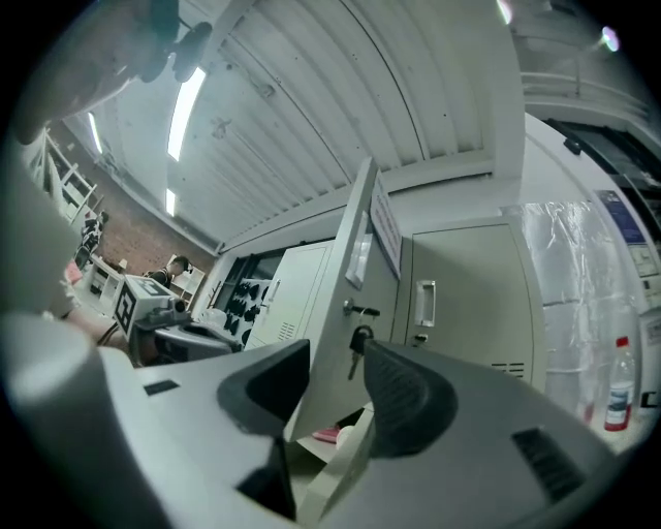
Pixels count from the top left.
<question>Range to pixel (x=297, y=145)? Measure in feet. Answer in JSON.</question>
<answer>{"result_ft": 4.1}</answer>
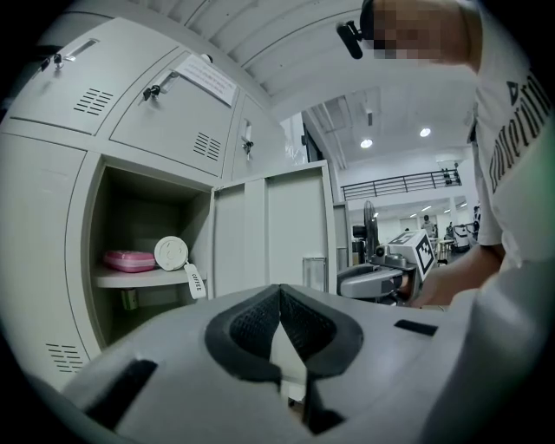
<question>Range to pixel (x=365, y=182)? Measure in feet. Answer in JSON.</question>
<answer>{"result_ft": 16.4}</answer>
